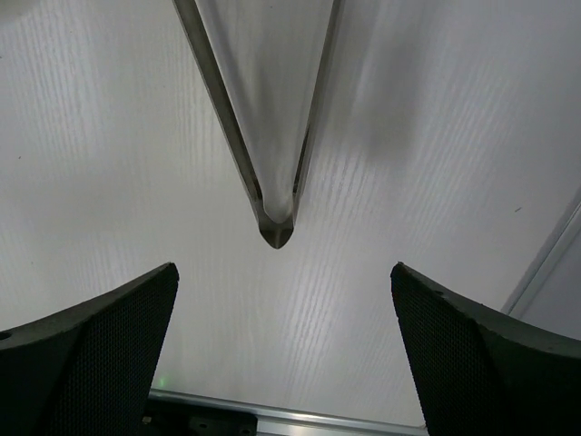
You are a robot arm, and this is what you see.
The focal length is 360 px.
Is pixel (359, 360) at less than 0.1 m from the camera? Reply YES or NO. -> NO.
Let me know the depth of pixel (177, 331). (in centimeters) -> About 27.5 cm from the camera.
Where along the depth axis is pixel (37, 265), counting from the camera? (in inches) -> It's about 9.7 in away.
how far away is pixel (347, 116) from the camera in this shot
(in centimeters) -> 17.8 cm.
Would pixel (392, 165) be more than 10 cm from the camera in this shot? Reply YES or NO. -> YES.
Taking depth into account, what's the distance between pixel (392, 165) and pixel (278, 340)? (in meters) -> 0.160 m or so.
